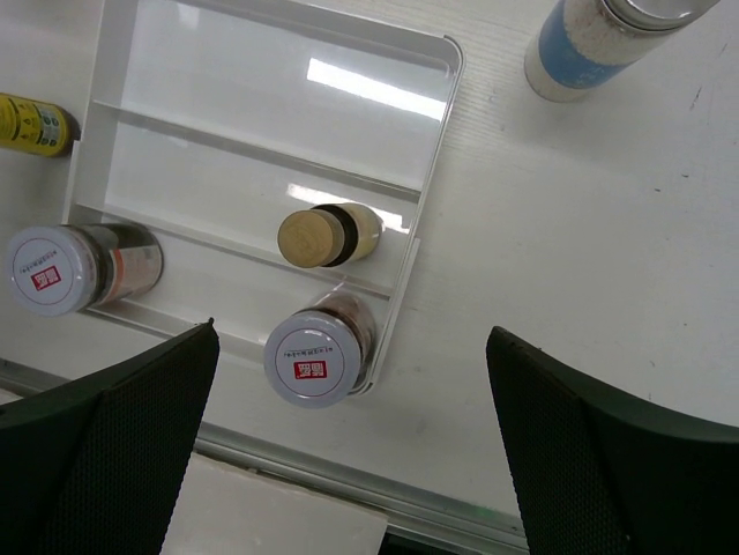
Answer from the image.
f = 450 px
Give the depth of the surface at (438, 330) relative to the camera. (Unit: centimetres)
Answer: 37.9 cm.
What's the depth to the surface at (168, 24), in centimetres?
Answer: 35.6 cm.
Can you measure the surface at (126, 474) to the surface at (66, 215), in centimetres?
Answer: 33.1 cm.
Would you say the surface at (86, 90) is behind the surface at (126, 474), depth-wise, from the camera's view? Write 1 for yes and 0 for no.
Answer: 1
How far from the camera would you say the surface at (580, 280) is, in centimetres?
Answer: 36.1 cm.
